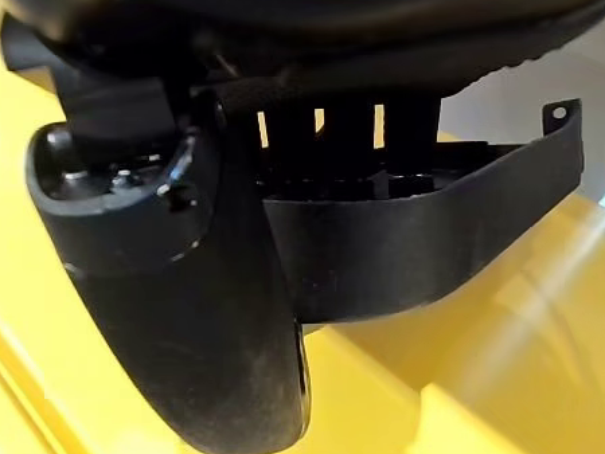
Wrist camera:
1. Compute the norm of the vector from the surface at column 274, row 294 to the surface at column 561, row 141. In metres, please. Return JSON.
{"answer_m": 0.088}
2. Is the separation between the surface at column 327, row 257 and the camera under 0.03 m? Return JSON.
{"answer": false}
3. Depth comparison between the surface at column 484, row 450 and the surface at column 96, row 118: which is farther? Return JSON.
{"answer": "surface at column 484, row 450"}
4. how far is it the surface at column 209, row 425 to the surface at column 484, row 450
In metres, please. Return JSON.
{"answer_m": 0.128}
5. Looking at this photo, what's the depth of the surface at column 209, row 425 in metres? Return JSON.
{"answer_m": 0.076}
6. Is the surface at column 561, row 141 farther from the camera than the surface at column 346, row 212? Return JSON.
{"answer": true}
